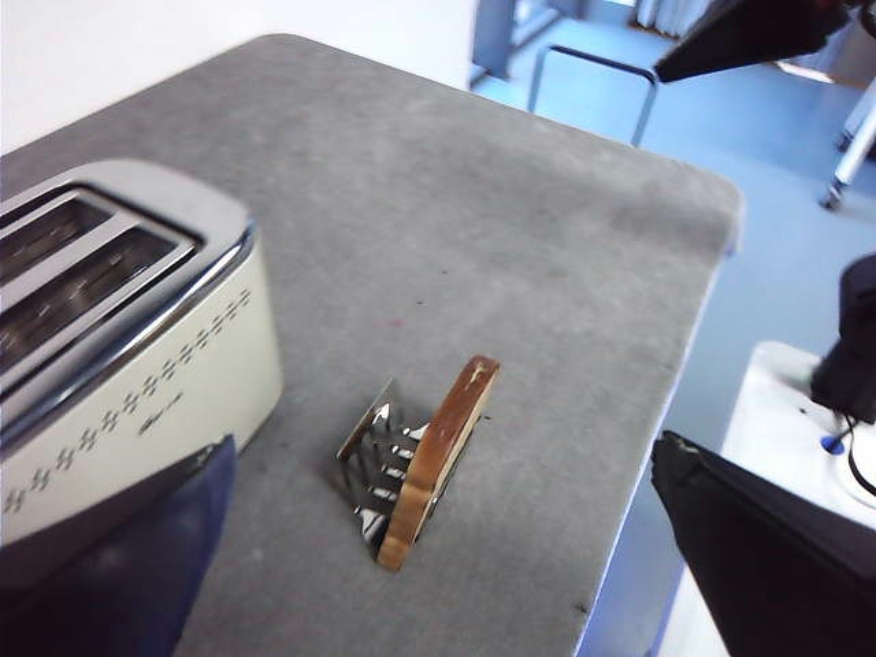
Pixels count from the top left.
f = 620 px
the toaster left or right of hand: left
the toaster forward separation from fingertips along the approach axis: 18.4cm
